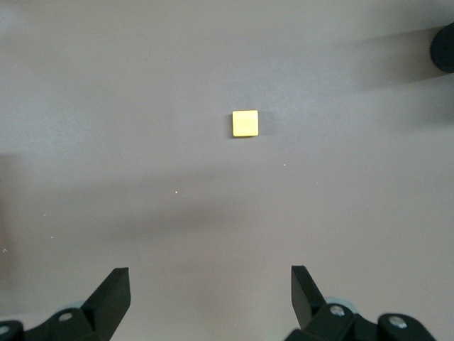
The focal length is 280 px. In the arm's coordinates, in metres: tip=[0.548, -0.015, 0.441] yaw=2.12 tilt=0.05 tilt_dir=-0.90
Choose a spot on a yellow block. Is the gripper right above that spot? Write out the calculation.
Yellow block: pixel (245, 118)
Where the gripper would land: (232, 174)
Gap right in the image ≈ 0.028 m
Gap up in the image ≈ 0.115 m
Image right, in the arm's axes = (cos(yaw), sin(yaw)) = (cos(2.12), sin(2.12)) = (-0.522, 0.853)
Image up, in the arm's axes = (-sin(yaw), cos(yaw)) = (-0.853, -0.522)
Move = gap right × image right + gap up × image up = 0.028 × (-0.522, 0.853) + 0.115 × (-0.853, -0.522) = (-0.113, -0.036) m
Target = tip + move = (0.548, -0.015) + (-0.113, -0.036) = (0.435, -0.051) m
Distance to move = √((-0.113)² + (-0.036)²) = 0.119 m
Lined up (within 0.02 m)? 0.119 ≥ 0.02, so no
